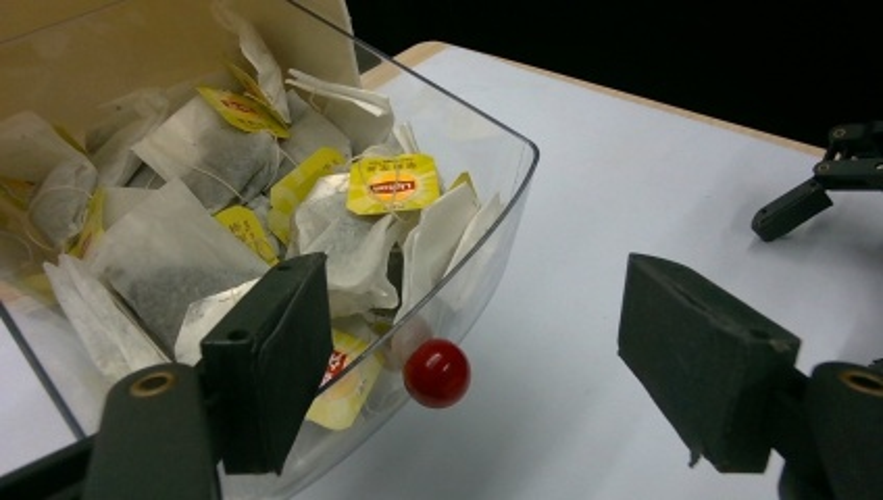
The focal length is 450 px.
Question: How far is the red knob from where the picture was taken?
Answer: 11.1 cm

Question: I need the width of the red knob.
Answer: 1.7 cm

